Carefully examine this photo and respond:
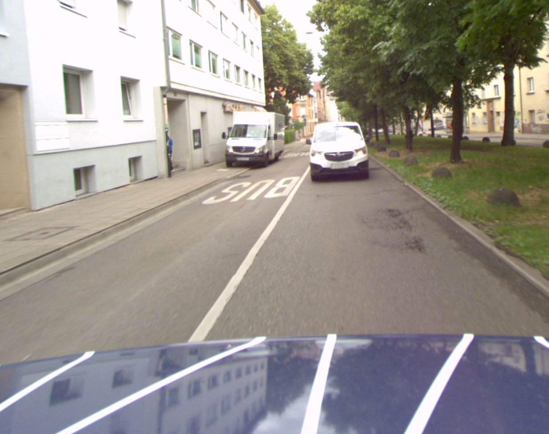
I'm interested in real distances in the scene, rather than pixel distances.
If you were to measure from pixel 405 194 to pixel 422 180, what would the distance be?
1517 millimetres

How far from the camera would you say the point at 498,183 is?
848cm

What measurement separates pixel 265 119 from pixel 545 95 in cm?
2675

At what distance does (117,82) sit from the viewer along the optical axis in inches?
510

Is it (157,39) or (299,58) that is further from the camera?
(299,58)

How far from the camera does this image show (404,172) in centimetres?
1277

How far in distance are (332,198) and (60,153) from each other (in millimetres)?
6746

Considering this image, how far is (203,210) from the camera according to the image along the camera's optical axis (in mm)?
10202

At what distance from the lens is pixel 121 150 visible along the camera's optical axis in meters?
13.5

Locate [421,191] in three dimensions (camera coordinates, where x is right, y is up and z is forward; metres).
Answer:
(3.43, 0.56, 9.09)

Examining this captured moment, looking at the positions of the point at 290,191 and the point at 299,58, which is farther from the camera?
the point at 299,58

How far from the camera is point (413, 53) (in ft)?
30.6

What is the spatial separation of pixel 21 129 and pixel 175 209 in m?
3.70

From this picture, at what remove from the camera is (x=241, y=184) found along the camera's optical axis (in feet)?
48.2

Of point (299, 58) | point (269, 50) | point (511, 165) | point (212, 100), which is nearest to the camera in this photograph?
point (511, 165)

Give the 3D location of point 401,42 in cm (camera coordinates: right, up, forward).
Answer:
(338, 456, 976)

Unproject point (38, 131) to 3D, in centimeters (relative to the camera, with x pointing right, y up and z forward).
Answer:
(-529, 202, 987)

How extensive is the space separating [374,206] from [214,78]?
15.9 metres

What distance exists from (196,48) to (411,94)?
10.9 meters

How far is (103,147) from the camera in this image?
489 inches

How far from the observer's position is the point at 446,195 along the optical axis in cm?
789

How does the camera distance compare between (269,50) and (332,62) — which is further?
(269,50)

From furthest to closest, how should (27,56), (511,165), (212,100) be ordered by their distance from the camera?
(212,100)
(511,165)
(27,56)
